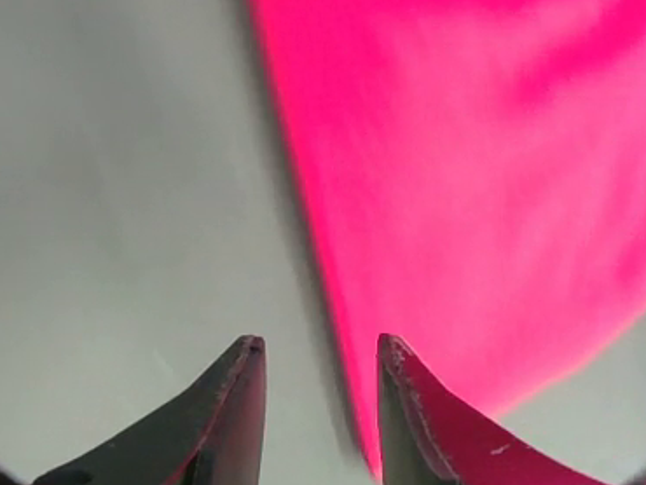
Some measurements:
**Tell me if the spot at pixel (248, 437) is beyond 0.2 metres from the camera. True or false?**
False.

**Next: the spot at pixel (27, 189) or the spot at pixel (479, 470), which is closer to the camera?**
The spot at pixel (479, 470) is in front.

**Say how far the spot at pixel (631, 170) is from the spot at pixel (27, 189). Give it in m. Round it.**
Around 0.25 metres.

